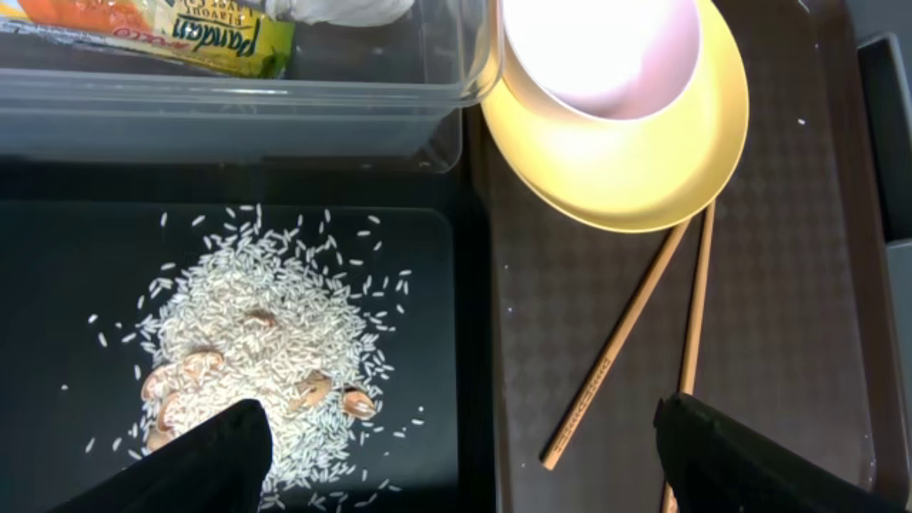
the black tray at (87, 247) offset left or right of the jaws: Left by 18.2 cm
the dark brown serving tray at (800, 371) left or right of hand: Right
sideways offset of the yellow plate at (629, 175) from fingertips: Right by 10.7 cm
forward gap from the gripper tips along the approach axis to the yellow plate at (629, 175): 21.5 cm
